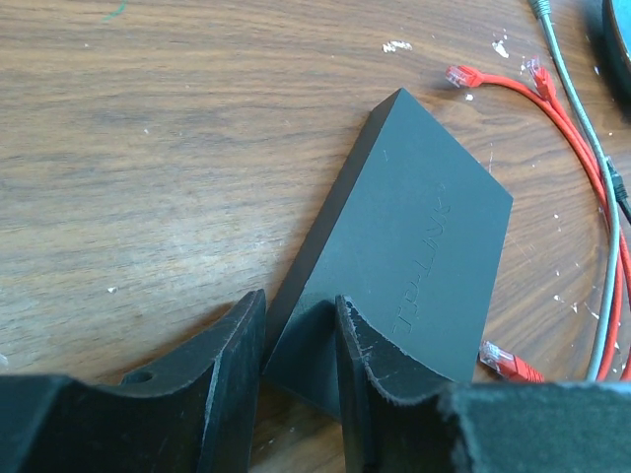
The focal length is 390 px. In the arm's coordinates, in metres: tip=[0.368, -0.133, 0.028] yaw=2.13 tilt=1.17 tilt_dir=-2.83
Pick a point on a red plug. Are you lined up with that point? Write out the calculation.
Red plug: pixel (460, 76)
Going straight down, the gripper lands at: (300, 303)
Error right in the image ≈ 0.110 m
Error up in the image ≈ 0.146 m
Image right, in the arm's axes = (cos(yaw), sin(yaw)) = (cos(2.13), sin(2.13)) = (-0.531, 0.848)
Image up, in the arm's axes = (-sin(yaw), cos(yaw)) = (-0.848, -0.531)
Move = error right · image right + error up · image up = 0.110 · (-0.531, 0.848) + 0.146 · (-0.848, -0.531) = (-0.182, 0.016) m
New position = tip + move = (0.368, -0.133) + (-0.182, 0.016) = (0.186, -0.117) m
Length of the move = √((-0.182)² + 0.016²) = 0.183 m
Lined up (within 0.02 m)? 0.183 ≥ 0.02, so no
